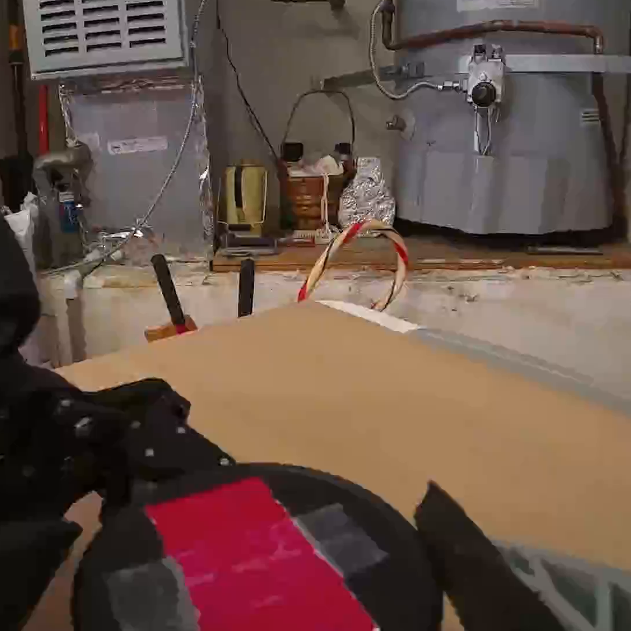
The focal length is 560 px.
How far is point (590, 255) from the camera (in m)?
1.351
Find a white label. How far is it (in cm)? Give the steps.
Position in the image: (144, 141)
Edges: (107, 148), (167, 142)
Apparent span = √((167 - 107)² + (148 - 142)²) = 60 px
True span ≈ 15.6 cm
Distance = focal length × true span / apparent span = 560 × 15.6 / 60 = 145.6 cm
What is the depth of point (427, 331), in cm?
41.2
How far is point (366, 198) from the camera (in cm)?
153.9
